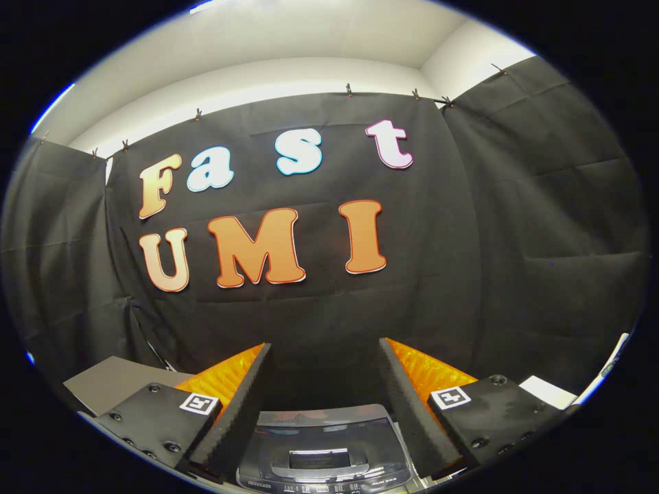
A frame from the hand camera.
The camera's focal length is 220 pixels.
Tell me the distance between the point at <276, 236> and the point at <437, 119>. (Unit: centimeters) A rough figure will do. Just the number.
115
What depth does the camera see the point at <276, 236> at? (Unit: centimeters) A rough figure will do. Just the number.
88
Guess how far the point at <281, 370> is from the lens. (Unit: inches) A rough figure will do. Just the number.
36
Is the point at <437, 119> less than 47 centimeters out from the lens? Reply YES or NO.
NO
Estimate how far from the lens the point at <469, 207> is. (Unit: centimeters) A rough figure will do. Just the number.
94
